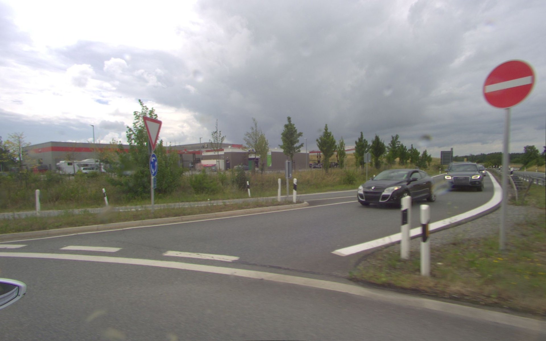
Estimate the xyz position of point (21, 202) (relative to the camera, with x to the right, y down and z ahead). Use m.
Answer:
(-17.30, 1.78, 19.17)

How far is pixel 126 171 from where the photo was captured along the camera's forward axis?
2025 cm

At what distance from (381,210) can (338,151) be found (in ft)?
126

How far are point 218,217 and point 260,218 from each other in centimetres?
139

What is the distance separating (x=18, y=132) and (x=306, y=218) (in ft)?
86.3

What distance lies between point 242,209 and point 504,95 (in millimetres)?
7791

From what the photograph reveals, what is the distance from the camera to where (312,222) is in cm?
787

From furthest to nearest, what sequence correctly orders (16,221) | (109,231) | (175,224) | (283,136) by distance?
1. (283,136)
2. (16,221)
3. (175,224)
4. (109,231)

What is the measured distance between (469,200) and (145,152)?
19.6 meters

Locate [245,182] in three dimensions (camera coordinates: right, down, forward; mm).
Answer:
(-2244, 513, 22353)

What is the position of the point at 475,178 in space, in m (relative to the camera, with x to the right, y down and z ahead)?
(11.54, 0.13, 15.90)

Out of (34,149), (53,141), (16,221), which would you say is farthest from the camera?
(53,141)

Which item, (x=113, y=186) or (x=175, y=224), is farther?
(x=113, y=186)

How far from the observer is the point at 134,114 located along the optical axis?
21.8m

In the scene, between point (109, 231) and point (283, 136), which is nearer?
point (109, 231)

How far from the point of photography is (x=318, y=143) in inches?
1310

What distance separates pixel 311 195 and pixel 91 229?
13172 millimetres

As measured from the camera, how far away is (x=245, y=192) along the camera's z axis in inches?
858

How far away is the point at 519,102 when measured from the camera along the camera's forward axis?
4437 millimetres

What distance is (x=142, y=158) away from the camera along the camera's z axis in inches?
786

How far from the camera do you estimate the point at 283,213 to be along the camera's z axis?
9.77 m

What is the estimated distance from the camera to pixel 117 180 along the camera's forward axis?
19917 mm
